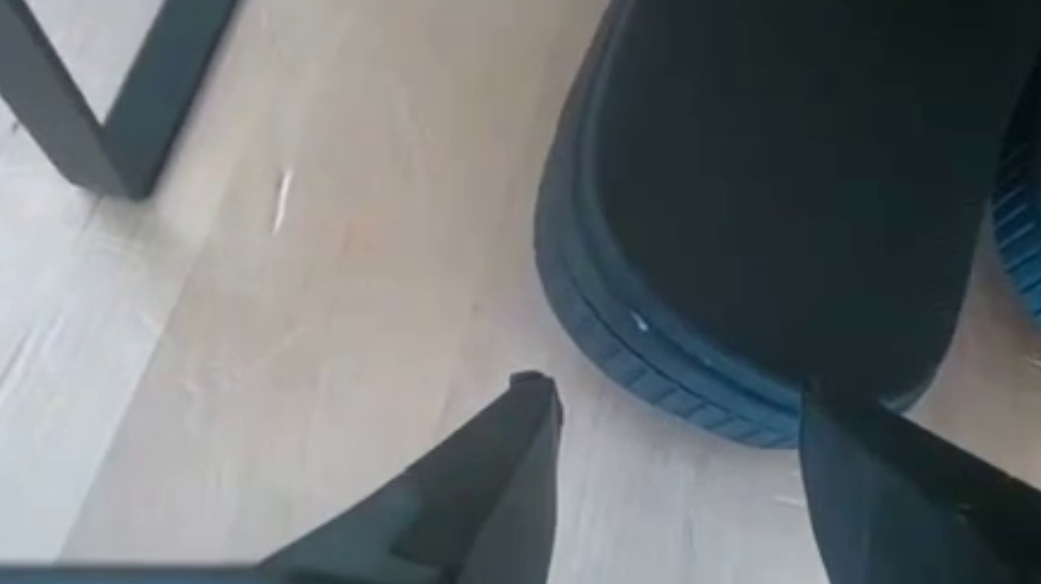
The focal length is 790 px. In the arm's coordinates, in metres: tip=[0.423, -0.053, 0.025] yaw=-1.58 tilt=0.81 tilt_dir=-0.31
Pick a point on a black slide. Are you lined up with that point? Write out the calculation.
Black slide: at (811, 56)
Where the gripper would land if lowered vertically: (605, 483)
Offset right in the image ≈ 0.027 m
Offset up in the image ≈ 0.072 m
Image right, in the arm's axes = (cos(yaw), sin(yaw)) = (cos(-1.58), sin(-1.58)) = (-0.009, -1.000)
Image up, in the arm's axes = (-sin(yaw), cos(yaw)) = (1.000, -0.009)
Move = offset right × image right + offset up × image up = 0.027 × (-0.009, -1.000) + 0.072 × (1.000, -0.009) = (0.072, -0.028) m
Goal = tip + move = (0.423, -0.053) + (0.072, -0.028) = (0.495, -0.081) m
Distance to move = √(0.072² + (-0.028)²) = 0.077 m
Lined up (within 0.02 m)? 0.077 ≥ 0.02, so no
